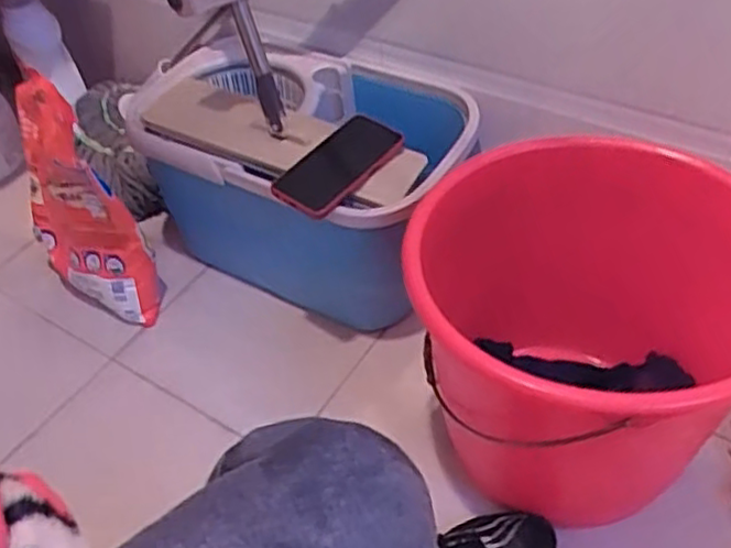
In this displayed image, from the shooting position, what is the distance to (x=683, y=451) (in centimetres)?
76.0

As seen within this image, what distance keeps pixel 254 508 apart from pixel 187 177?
0.711 m

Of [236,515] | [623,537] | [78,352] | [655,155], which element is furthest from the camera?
[78,352]

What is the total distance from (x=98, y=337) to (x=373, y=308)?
1.356 feet

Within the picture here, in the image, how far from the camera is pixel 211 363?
104.5 cm

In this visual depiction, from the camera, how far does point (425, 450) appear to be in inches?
38.73

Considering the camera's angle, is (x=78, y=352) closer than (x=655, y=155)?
No

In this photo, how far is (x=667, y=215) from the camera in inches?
32.92

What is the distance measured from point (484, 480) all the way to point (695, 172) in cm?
38.5

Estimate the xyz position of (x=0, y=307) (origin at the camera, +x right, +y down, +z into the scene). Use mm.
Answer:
(-577, 53, 1173)

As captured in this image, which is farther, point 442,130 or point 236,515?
point 442,130

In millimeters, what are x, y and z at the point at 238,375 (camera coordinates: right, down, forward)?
(-173, 138, 1019)

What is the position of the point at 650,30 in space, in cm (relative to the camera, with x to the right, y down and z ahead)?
(34.5, -29.6, 93.2)

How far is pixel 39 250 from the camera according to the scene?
1125 mm

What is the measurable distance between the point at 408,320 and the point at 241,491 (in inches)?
28.63

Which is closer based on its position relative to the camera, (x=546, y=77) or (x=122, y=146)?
(x=546, y=77)

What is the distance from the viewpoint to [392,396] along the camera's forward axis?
1.012 meters

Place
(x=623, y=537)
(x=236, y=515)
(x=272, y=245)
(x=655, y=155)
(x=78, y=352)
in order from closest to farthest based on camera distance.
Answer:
1. (x=236, y=515)
2. (x=655, y=155)
3. (x=623, y=537)
4. (x=272, y=245)
5. (x=78, y=352)

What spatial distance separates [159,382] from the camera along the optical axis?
40.98 inches

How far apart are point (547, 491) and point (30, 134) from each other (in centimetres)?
86.3

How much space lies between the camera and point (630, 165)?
802mm

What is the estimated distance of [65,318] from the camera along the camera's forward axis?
112.7 cm

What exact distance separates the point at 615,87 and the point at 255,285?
573 millimetres
